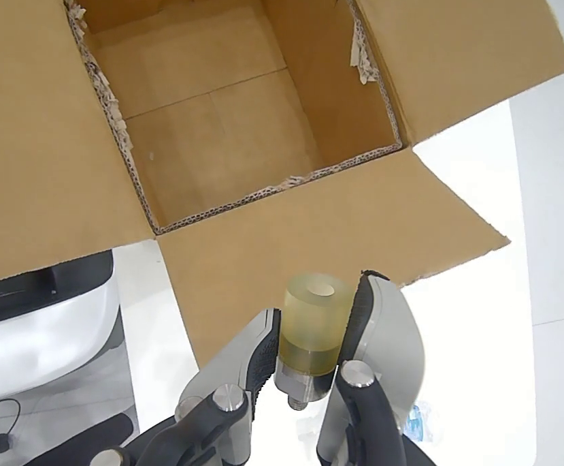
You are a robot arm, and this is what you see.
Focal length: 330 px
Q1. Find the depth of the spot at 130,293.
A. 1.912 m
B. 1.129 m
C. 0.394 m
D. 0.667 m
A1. C. 0.394 m

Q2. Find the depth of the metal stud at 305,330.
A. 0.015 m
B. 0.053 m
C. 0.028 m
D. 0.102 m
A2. D. 0.102 m

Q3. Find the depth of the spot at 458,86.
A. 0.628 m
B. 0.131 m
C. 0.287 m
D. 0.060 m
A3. C. 0.287 m

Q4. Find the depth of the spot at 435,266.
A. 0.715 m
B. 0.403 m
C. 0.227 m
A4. C. 0.227 m

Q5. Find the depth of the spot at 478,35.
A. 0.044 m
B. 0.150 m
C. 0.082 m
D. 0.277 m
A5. D. 0.277 m

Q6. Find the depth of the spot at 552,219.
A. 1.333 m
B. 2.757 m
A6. A. 1.333 m

